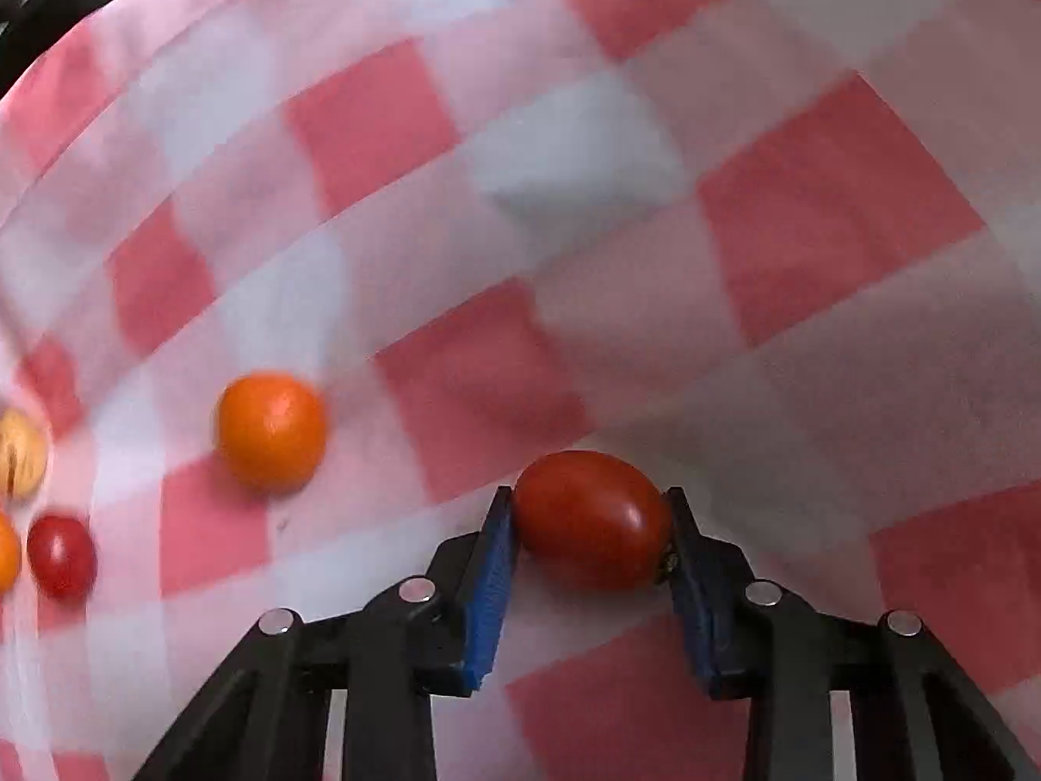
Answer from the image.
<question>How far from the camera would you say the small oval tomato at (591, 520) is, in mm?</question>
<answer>99mm</answer>
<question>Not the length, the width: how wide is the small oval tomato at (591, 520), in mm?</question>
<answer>36mm</answer>
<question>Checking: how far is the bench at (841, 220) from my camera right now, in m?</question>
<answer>0.083m</answer>
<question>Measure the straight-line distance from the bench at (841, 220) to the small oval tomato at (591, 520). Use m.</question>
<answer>0.082m</answer>
